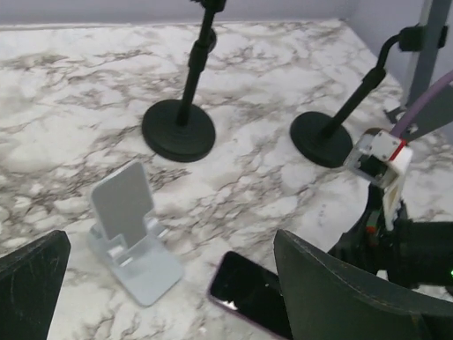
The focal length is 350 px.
**Question:** Compare the round stand near x=181, y=144 and the purple phone near x=246, y=289: which one is farther from the gripper's fingertips?
[A] the purple phone
[B] the round stand
**Answer:** [B]

**Question:** In terms of horizontal position, does the phone stand near x=124, y=236 sit left of the gripper?
[A] No
[B] Yes
**Answer:** [B]

